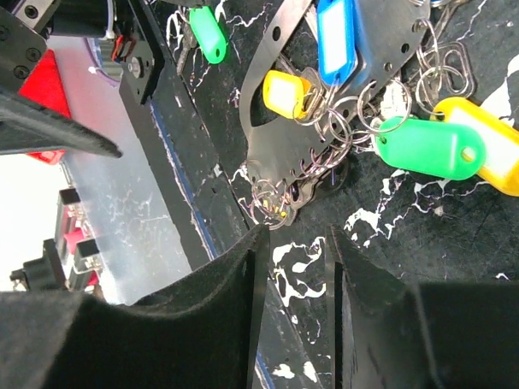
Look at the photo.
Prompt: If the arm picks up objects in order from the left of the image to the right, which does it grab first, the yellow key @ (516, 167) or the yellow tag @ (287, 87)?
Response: the yellow tag

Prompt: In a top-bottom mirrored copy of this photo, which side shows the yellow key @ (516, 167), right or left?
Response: right

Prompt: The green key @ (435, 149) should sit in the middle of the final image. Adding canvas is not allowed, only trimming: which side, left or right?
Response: left

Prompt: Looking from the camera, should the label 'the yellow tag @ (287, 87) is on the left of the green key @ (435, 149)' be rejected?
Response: no

